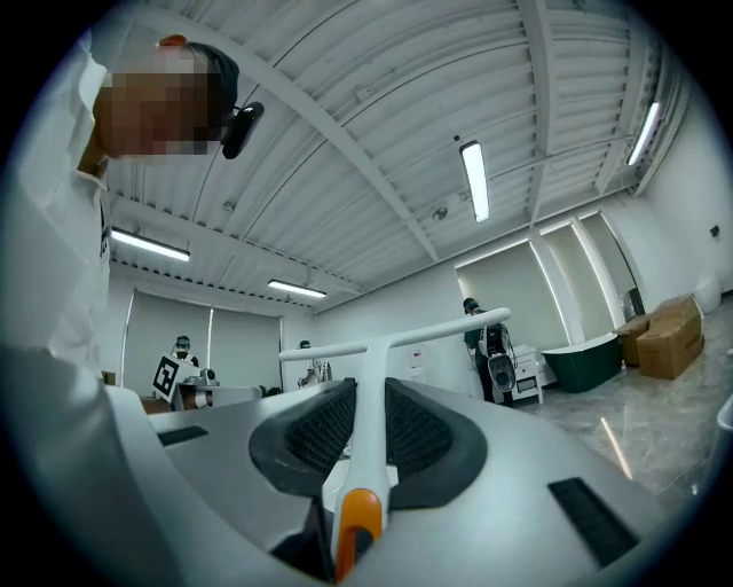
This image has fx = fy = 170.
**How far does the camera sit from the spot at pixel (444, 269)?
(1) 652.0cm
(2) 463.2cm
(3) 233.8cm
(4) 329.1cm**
(4)

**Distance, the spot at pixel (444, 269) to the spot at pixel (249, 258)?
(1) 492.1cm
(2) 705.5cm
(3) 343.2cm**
(3)

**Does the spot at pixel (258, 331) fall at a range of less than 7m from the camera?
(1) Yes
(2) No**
(1)

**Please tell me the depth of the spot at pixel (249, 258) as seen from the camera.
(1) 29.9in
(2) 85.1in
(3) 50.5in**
(2)

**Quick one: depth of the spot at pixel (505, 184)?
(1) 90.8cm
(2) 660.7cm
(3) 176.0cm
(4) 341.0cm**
(3)

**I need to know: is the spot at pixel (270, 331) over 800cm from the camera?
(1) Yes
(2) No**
(2)

